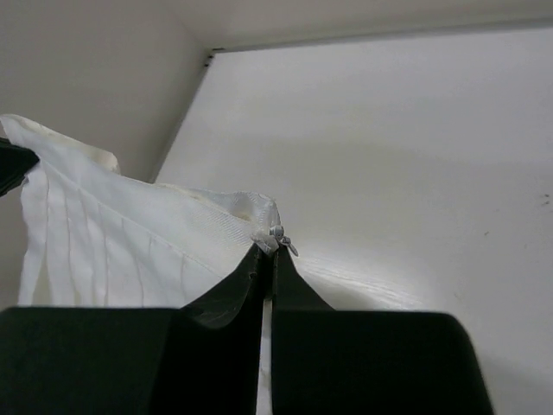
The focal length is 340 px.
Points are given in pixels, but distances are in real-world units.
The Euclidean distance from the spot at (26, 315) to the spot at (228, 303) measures 50 mm.
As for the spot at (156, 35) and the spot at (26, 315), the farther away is the spot at (156, 35).
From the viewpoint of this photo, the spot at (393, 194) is 542 mm away.
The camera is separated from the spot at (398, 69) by 620 mm.
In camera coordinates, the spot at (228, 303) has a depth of 81 mm.
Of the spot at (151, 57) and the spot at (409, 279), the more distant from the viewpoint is the spot at (151, 57).
